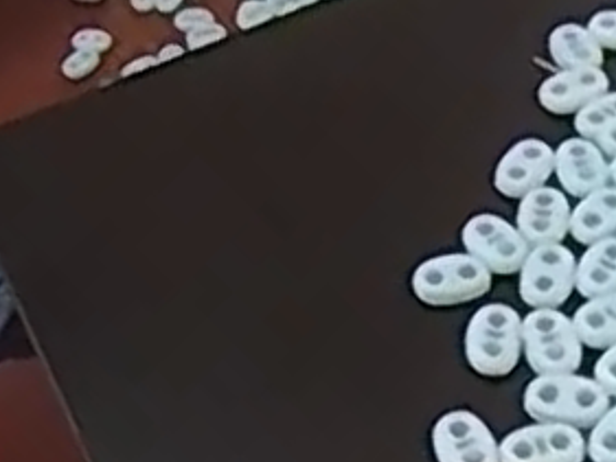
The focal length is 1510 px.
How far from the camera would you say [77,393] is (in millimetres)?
455

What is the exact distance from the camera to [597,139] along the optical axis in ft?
1.560

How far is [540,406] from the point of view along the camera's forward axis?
412 millimetres

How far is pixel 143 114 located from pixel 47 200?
1.97 inches

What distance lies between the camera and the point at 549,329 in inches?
16.86

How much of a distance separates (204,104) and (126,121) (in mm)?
29

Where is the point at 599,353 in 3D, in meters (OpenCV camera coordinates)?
(0.081, 0.034, 0.421)

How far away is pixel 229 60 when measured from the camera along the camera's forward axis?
527mm

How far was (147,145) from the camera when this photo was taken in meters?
0.505

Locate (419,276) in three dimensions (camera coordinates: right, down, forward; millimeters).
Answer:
(33, 13, 445)

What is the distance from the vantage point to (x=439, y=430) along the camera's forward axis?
40.8 cm

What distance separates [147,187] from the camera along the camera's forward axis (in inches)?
19.70

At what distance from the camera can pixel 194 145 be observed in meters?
0.511

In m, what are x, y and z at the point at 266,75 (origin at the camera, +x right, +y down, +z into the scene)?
(-0.015, -0.055, 0.528)
